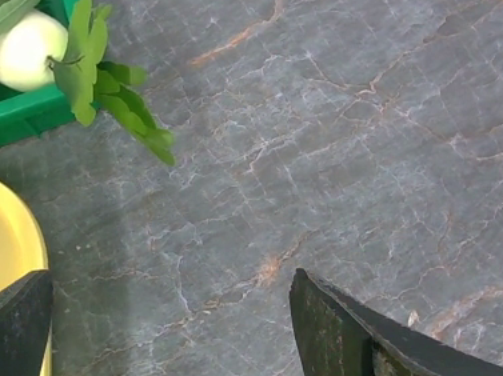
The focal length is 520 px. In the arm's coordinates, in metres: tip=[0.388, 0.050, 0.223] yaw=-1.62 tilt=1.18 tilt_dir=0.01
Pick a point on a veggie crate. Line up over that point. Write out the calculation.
Veggie crate: pixel (11, 116)
Spot straight below the gripper: (213, 338)
Error right in the picture ~ -0.125 m
Error up in the picture ~ 0.140 m
Picture right, in the arm's axes = (cos(yaw), sin(yaw)) = (cos(-1.62), sin(-1.62)) = (-0.049, -0.999)
Picture up, in the arm's axes = (-sin(yaw), cos(yaw)) = (0.999, -0.049)
Move = error right * picture right + error up * picture up = -0.125 * (-0.049, -0.999) + 0.140 * (0.999, -0.049) = (0.146, 0.118) m
Target = tip + move = (0.388, 0.050) + (0.146, 0.118) = (0.534, 0.168) m
Distance to move = sqrt(0.146**2 + 0.118**2) = 0.188 m
Lined up already (within 0.02 m)? 0.188 >= 0.02, so no
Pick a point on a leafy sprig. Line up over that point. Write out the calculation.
Leafy sprig: pixel (91, 80)
Spot straight below the gripper: (213, 338)
Error right in the picture ~ -0.054 m
Error up in the picture ~ 0.127 m
Picture right, in the arm's axes = (cos(yaw), sin(yaw)) = (cos(-1.62), sin(-1.62)) = (-0.049, -0.999)
Picture up, in the arm's axes = (-sin(yaw), cos(yaw)) = (0.999, -0.049)
Move = error right * picture right + error up * picture up = -0.054 * (-0.049, -0.999) + 0.127 * (0.999, -0.049) = (0.130, 0.048) m
Target = tip + move = (0.388, 0.050) + (0.130, 0.048) = (0.518, 0.098) m
Distance to move = sqrt(0.130**2 + 0.048**2) = 0.139 m
Lined up already (within 0.02 m)? 0.139 >= 0.02, so no
